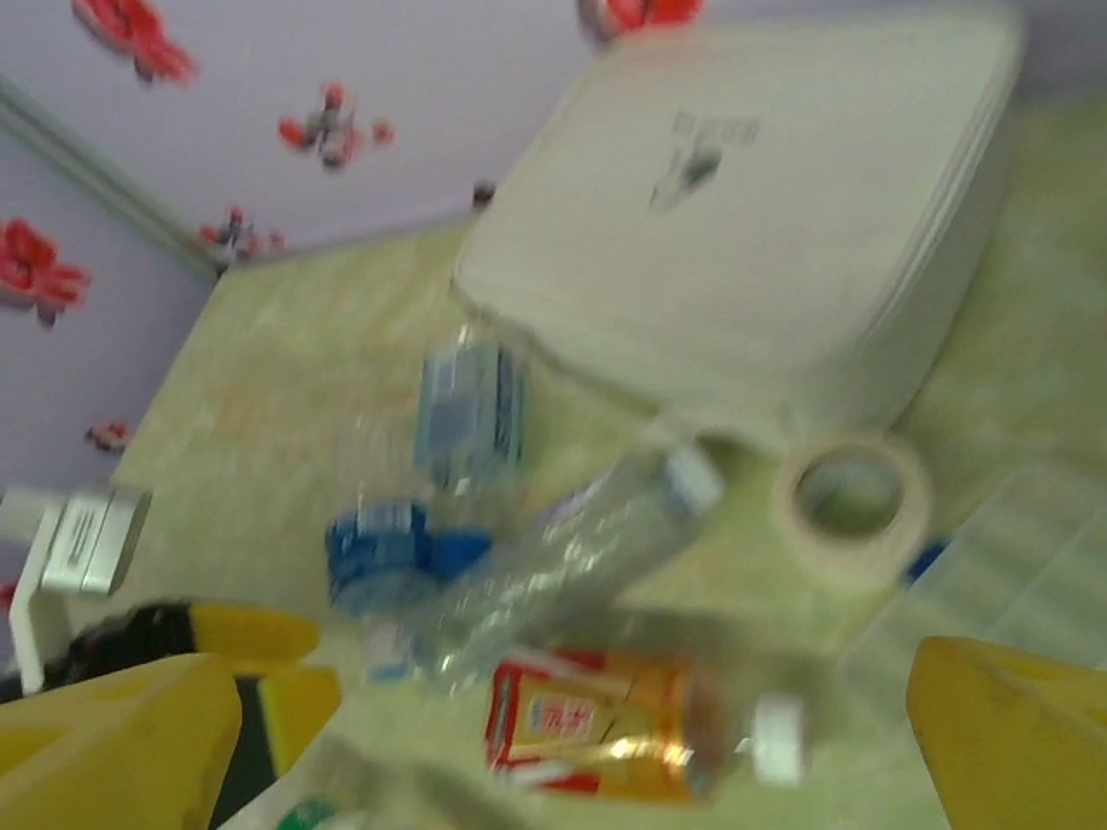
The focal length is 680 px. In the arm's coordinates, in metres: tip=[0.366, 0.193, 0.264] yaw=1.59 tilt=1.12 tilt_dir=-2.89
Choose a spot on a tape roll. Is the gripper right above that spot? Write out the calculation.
Tape roll: at (851, 493)
Going straight down, the gripper lands at: (839, 825)
Error right in the image: about 0.041 m
Error up in the image: about 0.120 m
Image right, in the arm's axes = (cos(yaw), sin(yaw)) = (cos(1.59), sin(1.59)) = (-0.019, 1.000)
Image up, in the arm's axes = (-sin(yaw), cos(yaw)) = (-1.000, -0.019)
Move = error right * image right + error up * image up = 0.041 * (-0.019, 1.000) + 0.120 * (-1.000, -0.019) = (-0.121, 0.039) m
Target = tip + move = (0.366, 0.193) + (-0.121, 0.039) = (0.245, 0.232) m
Length of the move = sqrt((-0.121)^2 + 0.039^2) = 0.127 m
Lined up (within 0.02 m)? 0.127 >= 0.02, so no
